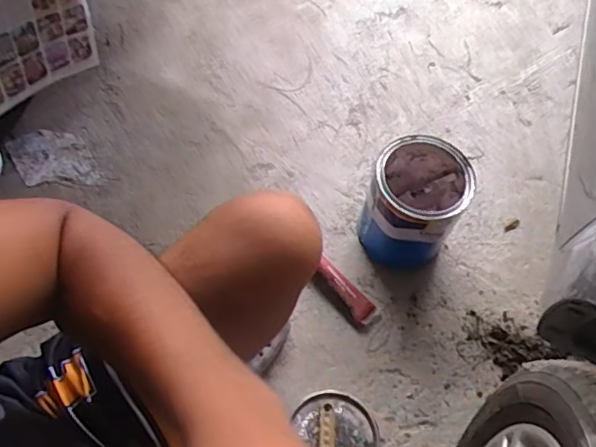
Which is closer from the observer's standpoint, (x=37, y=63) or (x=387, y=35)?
(x=37, y=63)

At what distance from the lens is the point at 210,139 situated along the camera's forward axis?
1169 millimetres

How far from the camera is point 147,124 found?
1.18 metres

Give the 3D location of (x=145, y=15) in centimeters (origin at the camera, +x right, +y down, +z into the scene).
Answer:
(-36.1, -49.1, 130.7)

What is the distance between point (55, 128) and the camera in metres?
1.16

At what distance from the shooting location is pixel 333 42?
1.36m

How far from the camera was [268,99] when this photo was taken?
4.055 ft

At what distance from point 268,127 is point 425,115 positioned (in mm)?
351

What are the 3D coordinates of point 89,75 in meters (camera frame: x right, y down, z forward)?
(-0.451, -0.320, 1.199)

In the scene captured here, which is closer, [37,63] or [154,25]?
[37,63]

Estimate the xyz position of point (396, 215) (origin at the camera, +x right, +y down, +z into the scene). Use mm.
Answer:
(162, -13, 908)

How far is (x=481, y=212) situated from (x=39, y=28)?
916 millimetres

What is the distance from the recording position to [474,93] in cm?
128.9

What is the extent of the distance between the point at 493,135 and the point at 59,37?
92.0 centimetres

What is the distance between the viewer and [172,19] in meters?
1.35

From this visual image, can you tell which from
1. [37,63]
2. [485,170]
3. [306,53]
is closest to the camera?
[37,63]

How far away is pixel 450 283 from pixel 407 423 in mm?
277

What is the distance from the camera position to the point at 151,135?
117.1 cm

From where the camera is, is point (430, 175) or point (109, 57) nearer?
point (430, 175)

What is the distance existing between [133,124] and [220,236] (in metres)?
0.74

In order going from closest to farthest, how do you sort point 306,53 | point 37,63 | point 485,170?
point 37,63
point 485,170
point 306,53

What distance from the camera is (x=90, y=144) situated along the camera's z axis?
1.13 metres

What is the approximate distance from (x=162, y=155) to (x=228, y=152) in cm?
13.6
